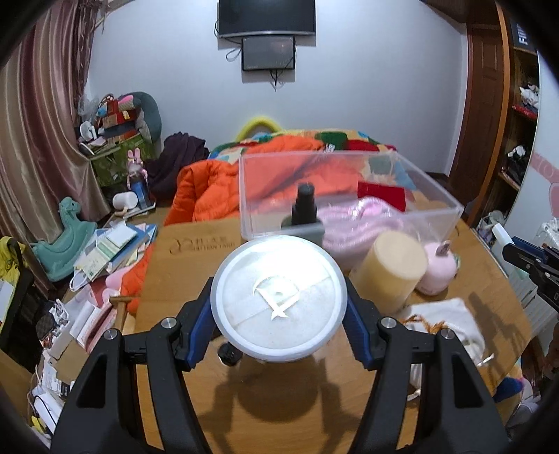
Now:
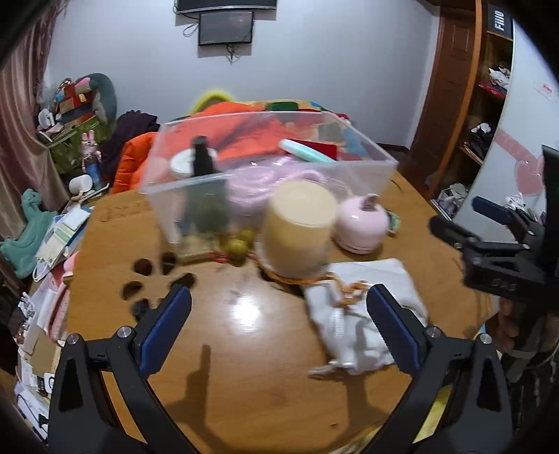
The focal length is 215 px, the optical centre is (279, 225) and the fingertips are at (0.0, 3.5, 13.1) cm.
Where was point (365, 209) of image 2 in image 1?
[439, 255]
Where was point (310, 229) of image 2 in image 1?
[409, 280]
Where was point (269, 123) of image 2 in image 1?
[331, 159]
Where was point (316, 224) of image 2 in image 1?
[413, 275]
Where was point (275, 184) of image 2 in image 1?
[362, 229]
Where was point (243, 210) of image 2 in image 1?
[334, 254]
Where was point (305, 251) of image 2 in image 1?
[397, 297]
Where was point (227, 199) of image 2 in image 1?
[322, 244]
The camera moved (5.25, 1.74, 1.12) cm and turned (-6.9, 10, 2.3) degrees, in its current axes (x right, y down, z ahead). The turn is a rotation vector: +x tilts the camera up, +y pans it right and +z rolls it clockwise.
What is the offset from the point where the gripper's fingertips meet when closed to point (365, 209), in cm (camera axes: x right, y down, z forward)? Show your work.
Same point in image 1: (439, 255)
Lens distortion: too large to triangulate
Depth by eye ≈ 20.0 cm
Right of the camera ≈ 8.5 cm
Down from the camera ≈ -1.6 cm
Offset = (right, down, depth) - fingertips = (8.5, -1.6, 20.0) - (0.0, 3.5, 13.1) = (8.5, -5.1, 6.9) cm
Is that point where the fingertips would close? no
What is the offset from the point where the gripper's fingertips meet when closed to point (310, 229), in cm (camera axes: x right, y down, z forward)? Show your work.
Same point in image 1: (409, 280)
Lens distortion: too large to triangulate
Depth by eye ≈ 14.5 cm
Right of the camera = (x - centre x) × depth / focal length = (310 - 279) × 14.5 / 215 = 2.1 cm
Down from the camera = (y - centre y) × depth / focal length = (229 - 225) × 14.5 / 215 = 0.3 cm
Offset = (right, down, depth) - fingertips = (2.1, 0.3, 14.5) - (0.0, 3.5, 13.1) = (2.1, -3.2, 1.4) cm
Is that point where the fingertips would close? no
